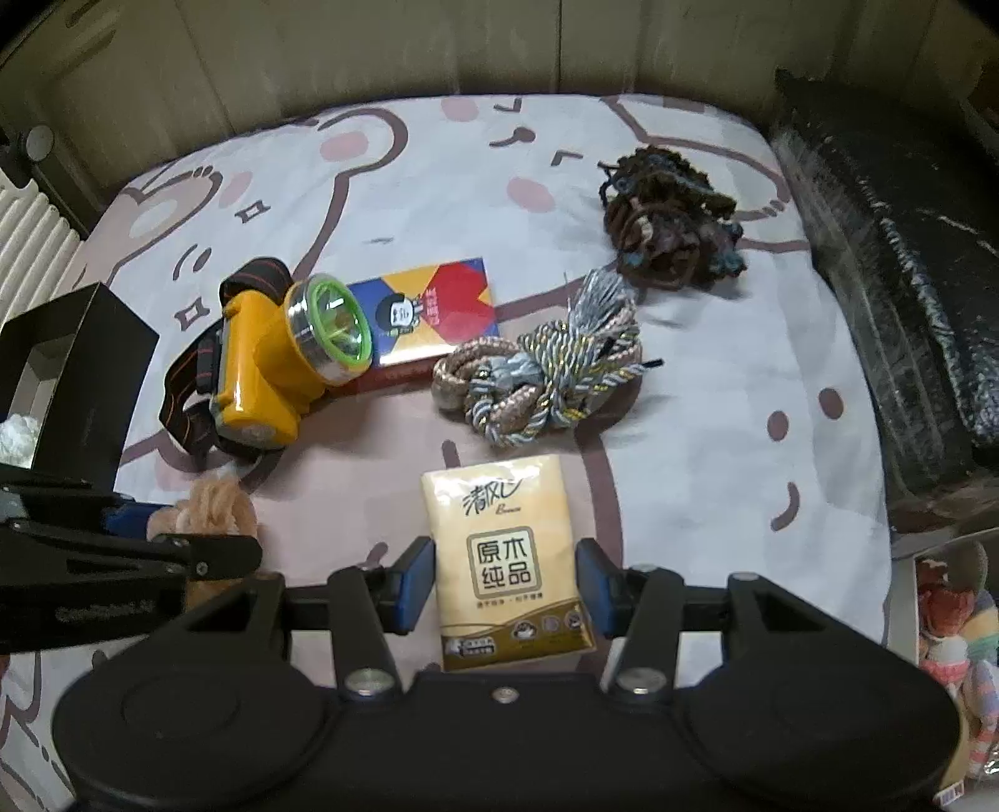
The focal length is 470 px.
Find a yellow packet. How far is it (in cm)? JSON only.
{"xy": [507, 596], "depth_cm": 14.1}
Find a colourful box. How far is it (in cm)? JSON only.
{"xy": [421, 311], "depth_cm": 22.8}
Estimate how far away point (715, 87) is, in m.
0.310
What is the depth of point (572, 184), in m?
0.287
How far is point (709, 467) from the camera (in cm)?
21.1
